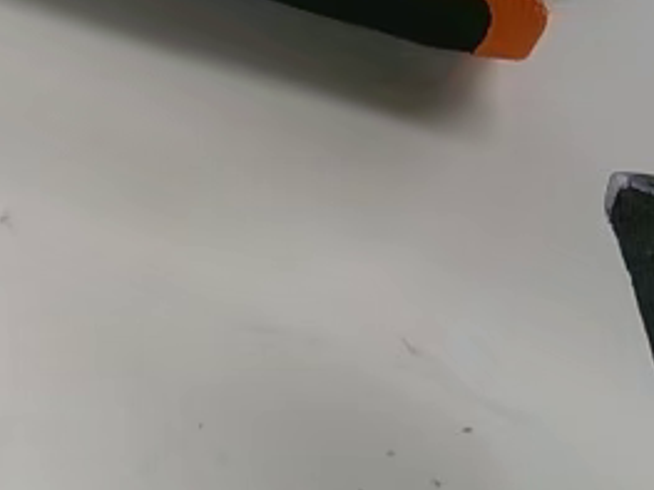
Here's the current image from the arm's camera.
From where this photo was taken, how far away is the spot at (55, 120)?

approx. 18.2 cm

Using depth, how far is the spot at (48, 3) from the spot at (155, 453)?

approx. 9.9 cm

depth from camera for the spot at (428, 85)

approx. 20.0 cm

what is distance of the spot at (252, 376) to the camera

approx. 16.2 cm

